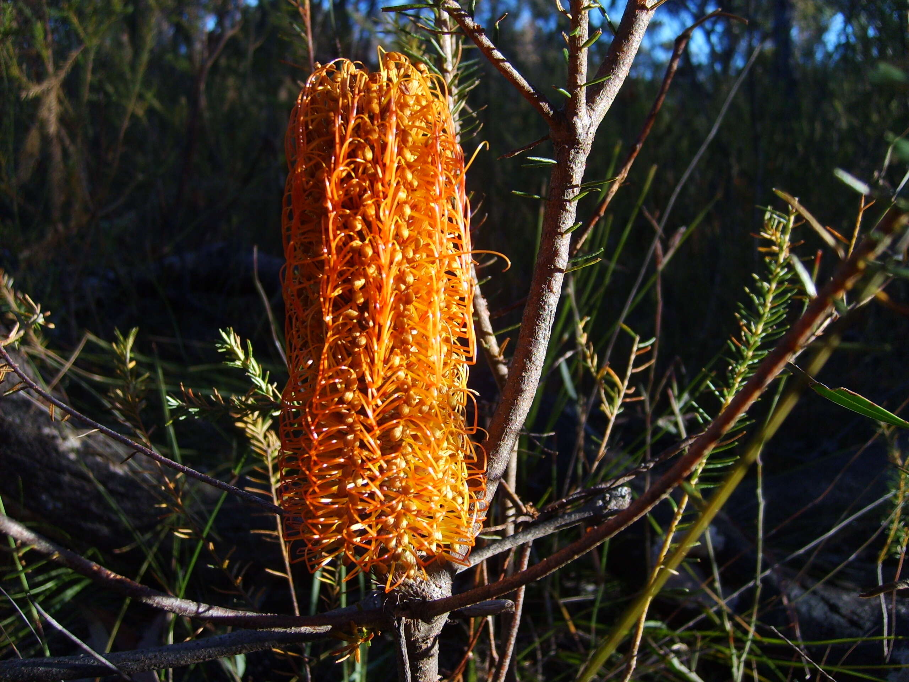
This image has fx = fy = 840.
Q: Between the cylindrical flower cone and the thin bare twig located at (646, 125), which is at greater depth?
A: thin bare twig
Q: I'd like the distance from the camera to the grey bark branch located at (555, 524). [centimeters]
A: 30.4
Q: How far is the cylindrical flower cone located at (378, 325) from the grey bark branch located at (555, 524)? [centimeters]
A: 10.3
